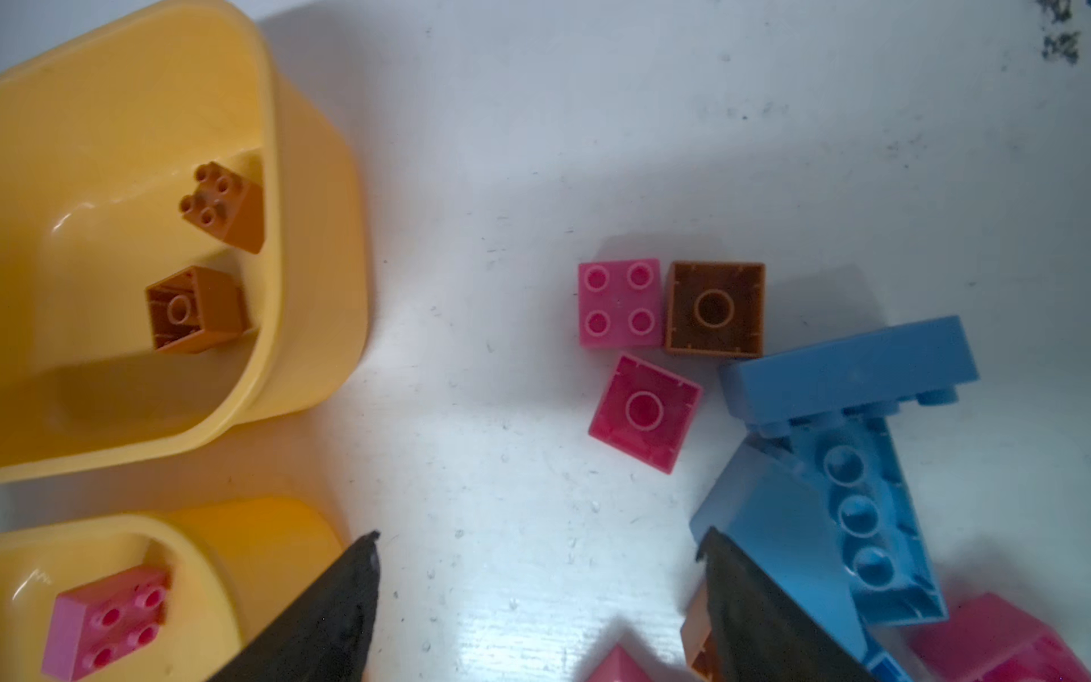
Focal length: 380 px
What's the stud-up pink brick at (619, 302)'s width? about 33 millimeters
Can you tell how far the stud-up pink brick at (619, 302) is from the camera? about 149 millimeters
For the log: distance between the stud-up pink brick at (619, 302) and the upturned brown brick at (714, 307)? about 35 millimeters
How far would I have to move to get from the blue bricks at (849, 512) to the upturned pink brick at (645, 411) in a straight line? about 78 millimeters
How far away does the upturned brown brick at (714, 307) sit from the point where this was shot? about 144 millimeters
